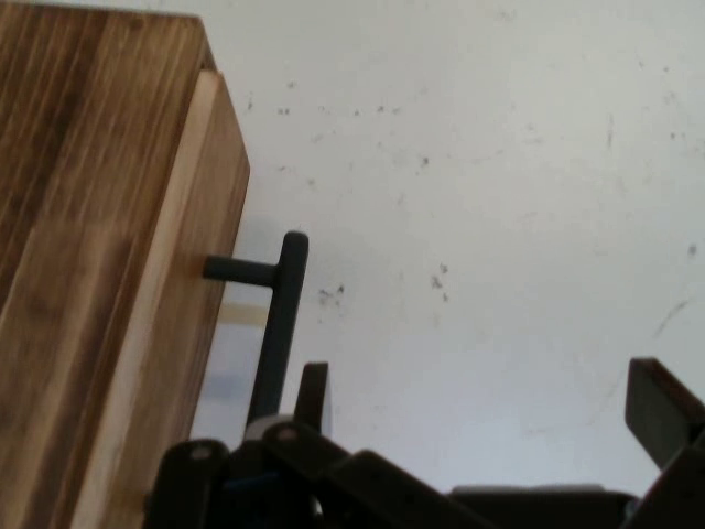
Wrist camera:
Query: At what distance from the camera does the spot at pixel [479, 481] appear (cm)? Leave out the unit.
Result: 38.7
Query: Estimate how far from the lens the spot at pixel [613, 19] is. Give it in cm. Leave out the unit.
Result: 52.3
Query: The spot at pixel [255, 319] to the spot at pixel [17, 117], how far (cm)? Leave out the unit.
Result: 17.9
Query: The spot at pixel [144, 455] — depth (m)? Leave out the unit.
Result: 0.317
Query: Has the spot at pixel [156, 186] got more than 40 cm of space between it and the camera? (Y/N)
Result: N
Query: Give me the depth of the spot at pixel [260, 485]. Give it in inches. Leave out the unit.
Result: 4.8
